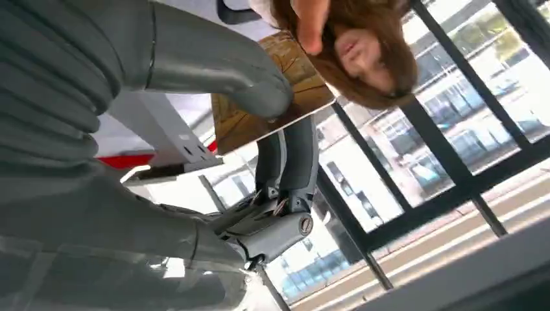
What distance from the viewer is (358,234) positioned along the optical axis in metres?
3.44
